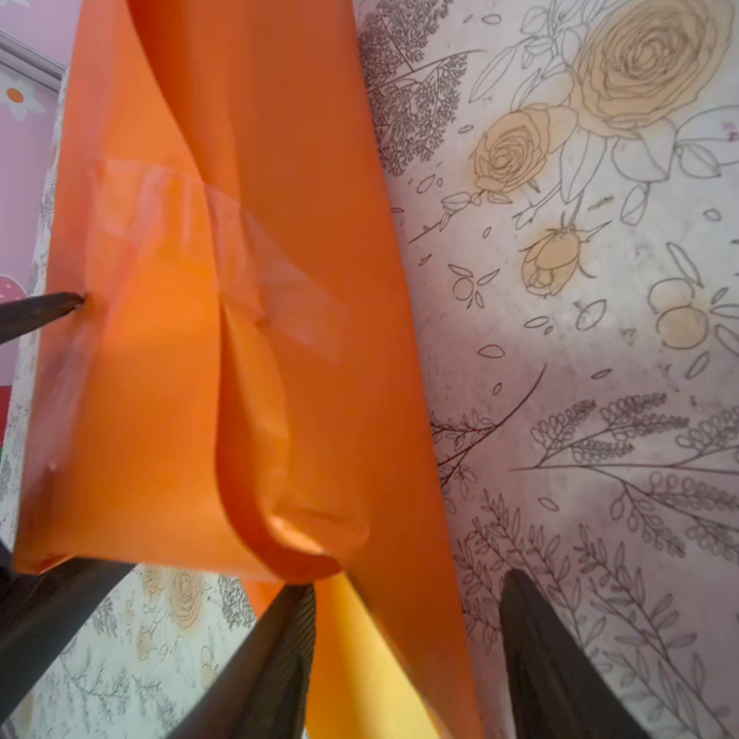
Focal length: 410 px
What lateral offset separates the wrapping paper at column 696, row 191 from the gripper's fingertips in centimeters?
right: 7.2 cm
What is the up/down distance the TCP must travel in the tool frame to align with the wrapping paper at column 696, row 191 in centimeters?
up: 7.7 cm
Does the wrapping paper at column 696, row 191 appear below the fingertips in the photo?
no
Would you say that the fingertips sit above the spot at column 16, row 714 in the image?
yes
